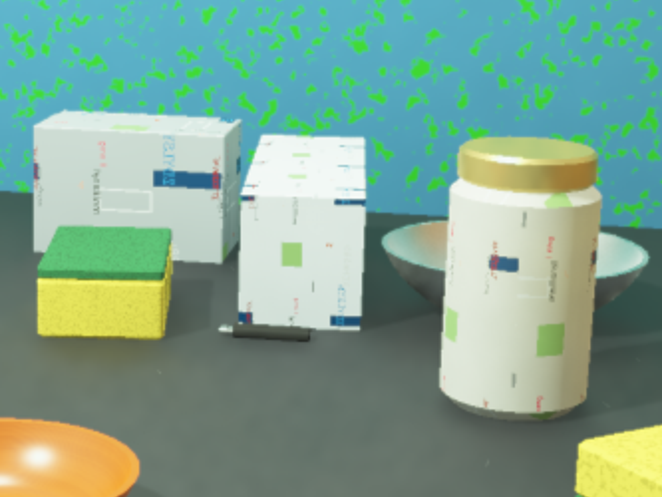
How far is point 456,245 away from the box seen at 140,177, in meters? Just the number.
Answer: 0.310
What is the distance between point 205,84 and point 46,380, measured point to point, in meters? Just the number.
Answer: 0.476
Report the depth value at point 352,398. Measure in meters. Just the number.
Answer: 0.779
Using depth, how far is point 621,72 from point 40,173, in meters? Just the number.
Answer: 0.422
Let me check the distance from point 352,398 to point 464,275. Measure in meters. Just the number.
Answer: 0.080
